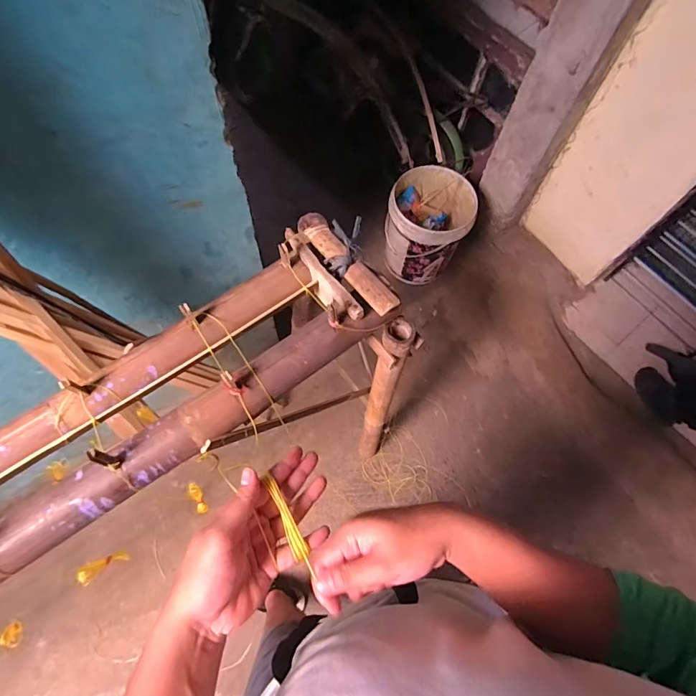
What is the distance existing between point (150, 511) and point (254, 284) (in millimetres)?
1069

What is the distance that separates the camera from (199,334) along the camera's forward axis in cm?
65.7

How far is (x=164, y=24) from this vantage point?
0.54m

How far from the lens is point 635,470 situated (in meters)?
1.50

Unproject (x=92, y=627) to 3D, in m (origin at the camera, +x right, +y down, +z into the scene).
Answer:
(-0.769, 0.840, 1.258)

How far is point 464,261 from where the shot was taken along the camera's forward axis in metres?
1.72

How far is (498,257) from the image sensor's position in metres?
1.70

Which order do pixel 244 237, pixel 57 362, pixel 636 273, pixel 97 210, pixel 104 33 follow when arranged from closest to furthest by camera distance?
pixel 104 33 → pixel 97 210 → pixel 57 362 → pixel 244 237 → pixel 636 273

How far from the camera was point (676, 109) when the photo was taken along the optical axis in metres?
1.12

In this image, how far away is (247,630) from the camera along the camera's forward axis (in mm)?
1288

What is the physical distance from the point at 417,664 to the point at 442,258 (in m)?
1.44

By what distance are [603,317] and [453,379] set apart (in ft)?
2.21

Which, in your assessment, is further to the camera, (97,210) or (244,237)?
(244,237)

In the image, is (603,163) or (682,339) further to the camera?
(682,339)

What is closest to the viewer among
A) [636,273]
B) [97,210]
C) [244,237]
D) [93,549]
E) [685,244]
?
[97,210]

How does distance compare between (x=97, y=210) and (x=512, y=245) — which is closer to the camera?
(x=97, y=210)

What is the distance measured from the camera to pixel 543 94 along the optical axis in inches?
48.49

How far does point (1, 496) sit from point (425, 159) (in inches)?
72.71

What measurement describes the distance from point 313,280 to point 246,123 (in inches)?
63.35

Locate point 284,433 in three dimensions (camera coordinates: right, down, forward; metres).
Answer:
(-0.228, 0.306, 1.503)

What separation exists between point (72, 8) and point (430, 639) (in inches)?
29.31

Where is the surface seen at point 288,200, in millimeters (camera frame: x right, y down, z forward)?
(-272, -679, 1924)

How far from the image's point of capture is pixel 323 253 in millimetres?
707
